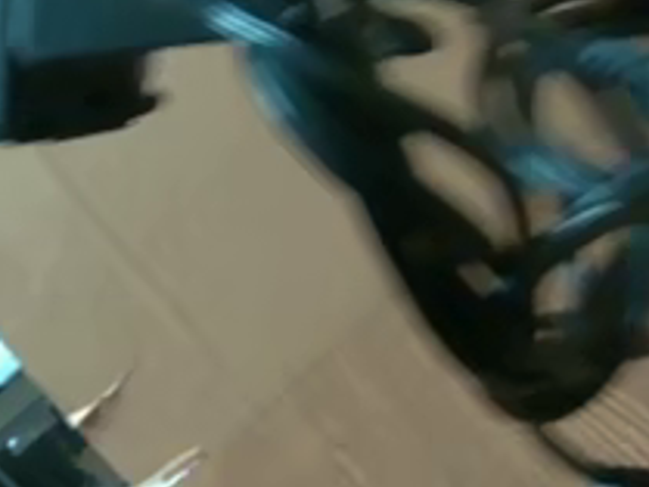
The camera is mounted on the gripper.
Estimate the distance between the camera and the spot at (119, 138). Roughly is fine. 91 cm.
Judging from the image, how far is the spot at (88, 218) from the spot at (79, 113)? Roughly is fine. 71 cm.
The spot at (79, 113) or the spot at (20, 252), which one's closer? The spot at (79, 113).
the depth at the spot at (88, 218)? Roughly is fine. 92 cm.
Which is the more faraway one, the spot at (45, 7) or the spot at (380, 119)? The spot at (45, 7).
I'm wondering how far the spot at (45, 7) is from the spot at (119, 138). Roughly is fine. 73 cm.
